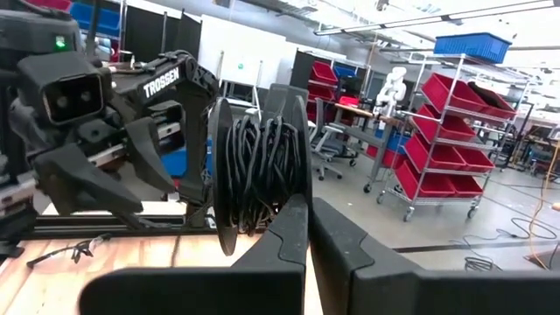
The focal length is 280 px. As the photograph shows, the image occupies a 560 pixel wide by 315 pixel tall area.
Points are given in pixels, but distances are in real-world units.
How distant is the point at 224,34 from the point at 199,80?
15.145 feet

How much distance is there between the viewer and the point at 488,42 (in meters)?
2.562

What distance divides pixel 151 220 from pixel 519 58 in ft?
18.214

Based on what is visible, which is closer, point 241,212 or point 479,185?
point 241,212

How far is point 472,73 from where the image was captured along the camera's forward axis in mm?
3395

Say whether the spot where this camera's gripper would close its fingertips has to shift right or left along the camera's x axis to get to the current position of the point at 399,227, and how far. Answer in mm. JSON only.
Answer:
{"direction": "right", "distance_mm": 1176}

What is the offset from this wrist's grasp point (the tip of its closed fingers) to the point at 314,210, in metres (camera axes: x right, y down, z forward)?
(0.000, -0.002, -0.017)

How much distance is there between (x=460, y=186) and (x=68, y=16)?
387.2cm

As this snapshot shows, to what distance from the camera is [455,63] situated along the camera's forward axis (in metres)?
2.883

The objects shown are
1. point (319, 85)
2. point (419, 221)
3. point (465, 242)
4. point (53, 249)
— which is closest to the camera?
point (53, 249)

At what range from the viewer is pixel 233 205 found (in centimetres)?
11.8

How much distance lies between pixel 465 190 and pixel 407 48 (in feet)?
10.418

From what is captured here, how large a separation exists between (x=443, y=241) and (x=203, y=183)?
2804mm

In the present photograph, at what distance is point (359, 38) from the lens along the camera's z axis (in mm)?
5537

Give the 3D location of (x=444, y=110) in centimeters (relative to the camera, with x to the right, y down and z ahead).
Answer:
(161.6, -47.9, 278.4)

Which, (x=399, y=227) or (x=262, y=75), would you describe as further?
(x=262, y=75)

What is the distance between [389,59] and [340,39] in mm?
1038

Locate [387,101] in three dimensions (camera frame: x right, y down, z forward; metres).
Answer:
(1.280, -0.693, 3.424)

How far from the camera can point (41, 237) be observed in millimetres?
605

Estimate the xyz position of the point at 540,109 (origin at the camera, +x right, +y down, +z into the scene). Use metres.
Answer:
(4.266, -0.814, 4.632)

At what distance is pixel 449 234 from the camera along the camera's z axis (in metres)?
2.924

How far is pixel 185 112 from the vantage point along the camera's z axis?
58.4 cm

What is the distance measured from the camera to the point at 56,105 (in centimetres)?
22.5

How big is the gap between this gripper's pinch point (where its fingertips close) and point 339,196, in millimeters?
3333

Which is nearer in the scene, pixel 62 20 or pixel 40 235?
pixel 62 20

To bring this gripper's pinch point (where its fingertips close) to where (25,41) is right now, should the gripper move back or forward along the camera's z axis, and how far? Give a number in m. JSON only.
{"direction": "forward", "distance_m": 0.132}

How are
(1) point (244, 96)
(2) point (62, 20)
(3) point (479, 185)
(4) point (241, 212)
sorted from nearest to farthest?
(4) point (241, 212) → (2) point (62, 20) → (3) point (479, 185) → (1) point (244, 96)
